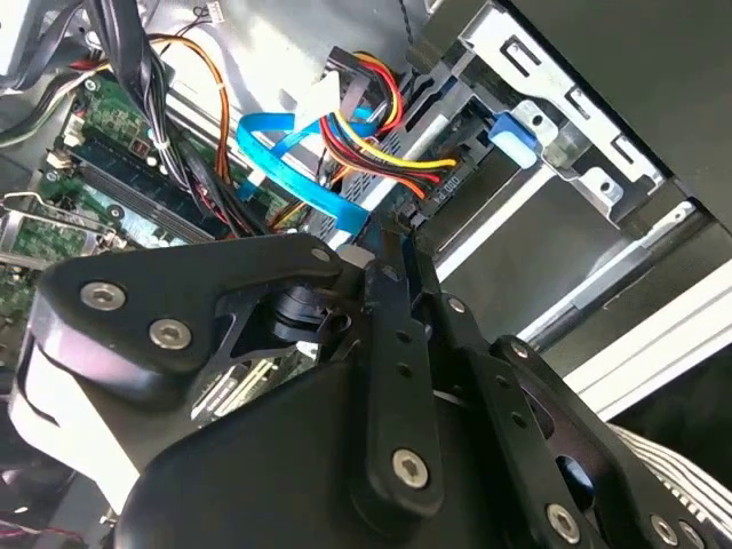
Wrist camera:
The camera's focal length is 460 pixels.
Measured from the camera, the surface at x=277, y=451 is 2.5 inches away.
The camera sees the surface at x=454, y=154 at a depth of 6.1 inches.
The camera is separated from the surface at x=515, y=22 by 4.7 inches.
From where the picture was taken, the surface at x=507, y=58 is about 4.9 inches away.
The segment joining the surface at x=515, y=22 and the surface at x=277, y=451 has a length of 4.7 inches.
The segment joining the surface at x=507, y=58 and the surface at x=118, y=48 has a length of 5.6 inches.
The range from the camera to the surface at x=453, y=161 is 5.9 inches.
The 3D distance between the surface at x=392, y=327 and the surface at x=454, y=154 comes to 3.3 inches.
